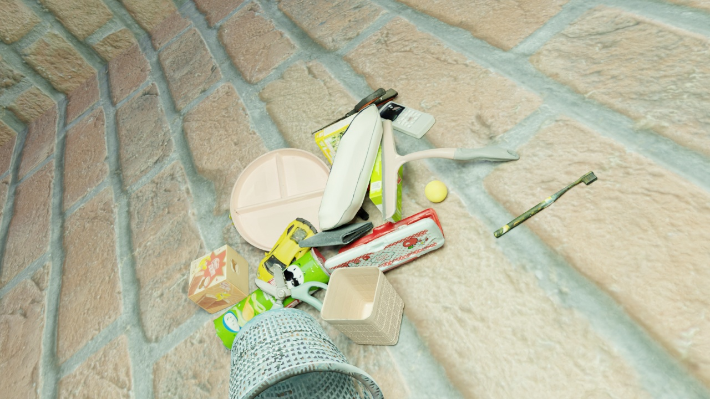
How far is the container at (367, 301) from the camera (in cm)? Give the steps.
Edge pixels: (322, 306), (404, 306)
Real span across the line of sight ≈ 13.0 cm
Span in pixels = 404 - 322 = 82 px
Focal length ≈ 510 px
Depth = focal length × real span / span in pixels = 510 × 13.0 / 82 = 80.9 cm
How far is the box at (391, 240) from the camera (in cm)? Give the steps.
Edge pixels: (329, 271), (440, 223)
Real span across the line of sight ≈ 21.0 cm
Span in pixels = √((440 - 329)² + (271 - 223)²) = 121 px
Depth = focal length × real span / span in pixels = 510 × 21.0 / 121 = 88.5 cm
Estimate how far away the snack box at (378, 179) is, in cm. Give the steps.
Edge pixels: (381, 146), (395, 221)
Real span across the line of sight ≈ 14.9 cm
Span in pixels = √((395 - 381)² + (221 - 146)²) = 76 px
Depth = focal length × real span / span in pixels = 510 × 14.9 / 76 = 100.0 cm
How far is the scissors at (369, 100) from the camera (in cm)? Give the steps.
Edge pixels: (312, 133), (397, 93)
Real span across the line of sight ≈ 21.0 cm
Span in pixels = √((397 - 312)² + (133 - 93)²) = 94 px
Depth = focal length × real span / span in pixels = 510 × 21.0 / 94 = 113.9 cm
